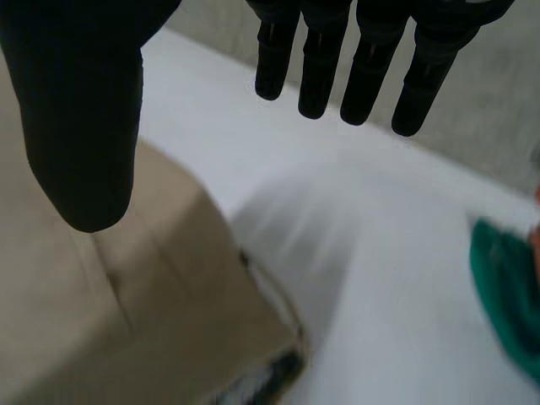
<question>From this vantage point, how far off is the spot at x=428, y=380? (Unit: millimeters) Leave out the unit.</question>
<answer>206</answer>
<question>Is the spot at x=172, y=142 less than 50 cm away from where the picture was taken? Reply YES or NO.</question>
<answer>YES</answer>
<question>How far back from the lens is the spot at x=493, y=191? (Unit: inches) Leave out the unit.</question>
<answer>19.8</answer>
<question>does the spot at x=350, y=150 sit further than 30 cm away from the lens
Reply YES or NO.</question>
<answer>YES</answer>
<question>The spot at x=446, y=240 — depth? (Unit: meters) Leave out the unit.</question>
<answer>0.320</answer>
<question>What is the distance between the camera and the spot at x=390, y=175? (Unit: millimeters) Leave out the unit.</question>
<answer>404</answer>
